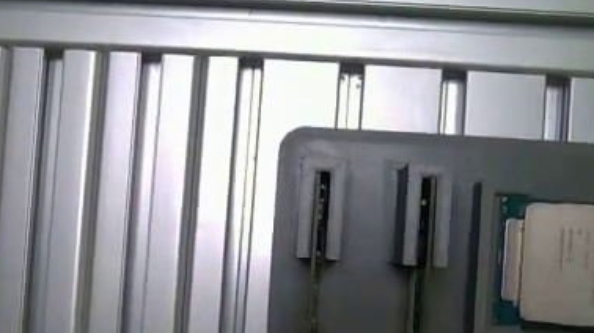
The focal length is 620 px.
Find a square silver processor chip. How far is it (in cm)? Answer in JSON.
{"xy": [572, 263], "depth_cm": 21.4}
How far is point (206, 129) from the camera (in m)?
0.24
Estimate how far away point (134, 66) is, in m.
0.25
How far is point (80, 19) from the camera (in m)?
0.25
